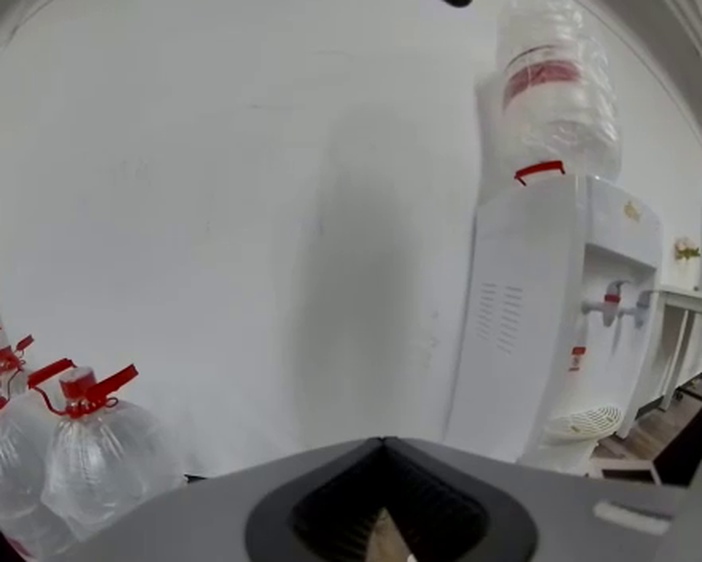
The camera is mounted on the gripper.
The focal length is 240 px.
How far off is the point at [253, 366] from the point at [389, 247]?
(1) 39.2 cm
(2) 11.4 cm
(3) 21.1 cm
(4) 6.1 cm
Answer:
1
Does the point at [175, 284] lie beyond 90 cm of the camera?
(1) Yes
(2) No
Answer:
2
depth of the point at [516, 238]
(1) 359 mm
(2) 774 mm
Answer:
1
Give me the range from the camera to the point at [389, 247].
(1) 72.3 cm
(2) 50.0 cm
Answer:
2
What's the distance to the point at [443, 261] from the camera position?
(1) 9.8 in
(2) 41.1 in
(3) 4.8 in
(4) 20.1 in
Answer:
4
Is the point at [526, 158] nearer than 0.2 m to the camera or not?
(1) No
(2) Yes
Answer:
1
